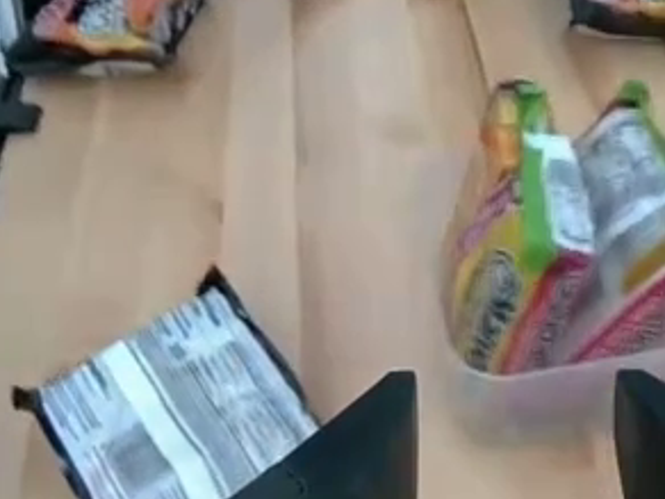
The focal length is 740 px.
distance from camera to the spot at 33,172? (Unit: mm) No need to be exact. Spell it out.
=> five hundred twenty-four millimetres
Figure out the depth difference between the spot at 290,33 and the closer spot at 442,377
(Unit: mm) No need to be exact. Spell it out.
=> two hundred ten millimetres
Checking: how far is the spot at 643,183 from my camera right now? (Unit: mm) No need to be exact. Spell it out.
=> two hundred ninety-seven millimetres
